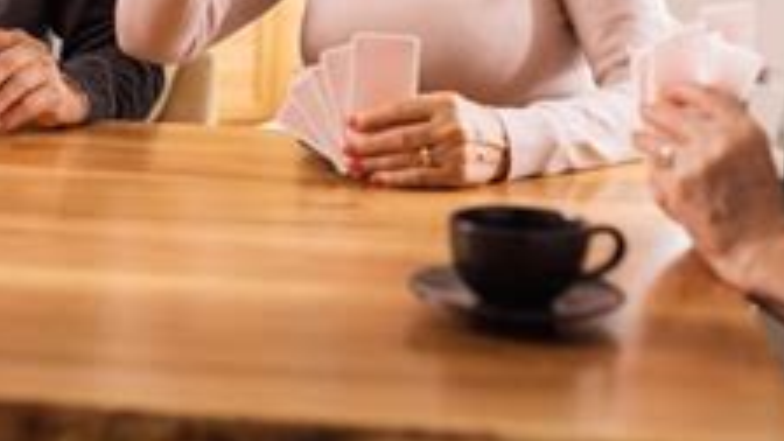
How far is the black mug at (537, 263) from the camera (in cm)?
128.9
